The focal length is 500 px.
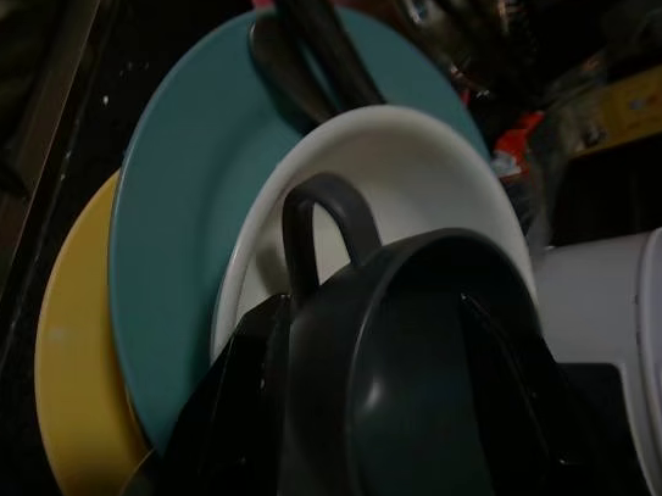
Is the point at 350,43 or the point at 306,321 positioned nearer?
the point at 306,321

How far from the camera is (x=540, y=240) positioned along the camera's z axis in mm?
389

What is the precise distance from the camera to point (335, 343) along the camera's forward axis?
4.20 inches

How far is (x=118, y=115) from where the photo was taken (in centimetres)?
21.4

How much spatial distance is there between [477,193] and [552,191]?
28.3cm

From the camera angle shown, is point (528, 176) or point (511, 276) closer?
point (511, 276)

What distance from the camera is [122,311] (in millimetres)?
133

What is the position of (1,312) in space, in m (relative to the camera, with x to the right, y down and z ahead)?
(-0.115, 0.022, 0.173)

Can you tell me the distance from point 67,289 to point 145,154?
2.57 inches

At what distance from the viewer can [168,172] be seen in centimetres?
15.2

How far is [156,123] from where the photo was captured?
148mm

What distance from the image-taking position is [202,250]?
161mm

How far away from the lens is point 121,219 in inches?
5.36

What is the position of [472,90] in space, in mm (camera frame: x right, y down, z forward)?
(94, -104, 323)

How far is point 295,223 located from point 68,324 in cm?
9.6

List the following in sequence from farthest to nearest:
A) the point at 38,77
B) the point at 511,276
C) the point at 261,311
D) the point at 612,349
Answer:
the point at 612,349
the point at 38,77
the point at 511,276
the point at 261,311

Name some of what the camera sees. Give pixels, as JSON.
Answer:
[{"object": "mug", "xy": [432, 380]}]

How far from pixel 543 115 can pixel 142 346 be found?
0.423 meters
